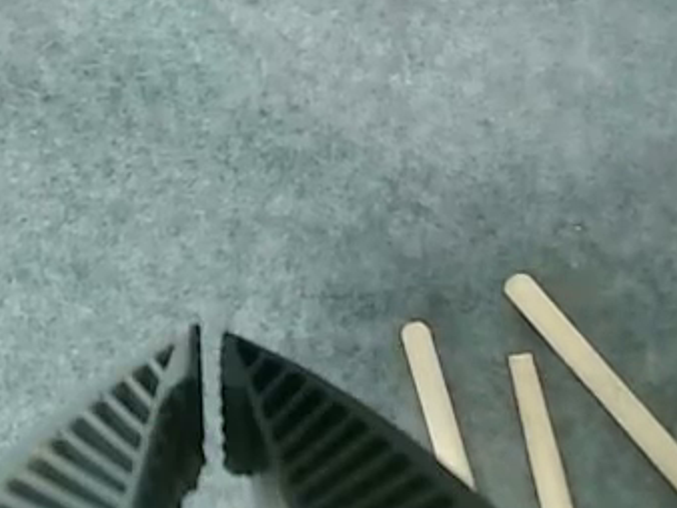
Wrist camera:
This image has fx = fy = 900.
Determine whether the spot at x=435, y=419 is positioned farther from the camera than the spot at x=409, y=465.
Yep.

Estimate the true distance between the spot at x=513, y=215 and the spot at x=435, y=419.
44 mm.

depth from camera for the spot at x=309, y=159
189 mm.

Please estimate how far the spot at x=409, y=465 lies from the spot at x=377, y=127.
101 mm.

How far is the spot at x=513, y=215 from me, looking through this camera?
188 mm.

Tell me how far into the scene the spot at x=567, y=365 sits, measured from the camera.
185 mm.

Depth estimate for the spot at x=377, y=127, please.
190 mm.

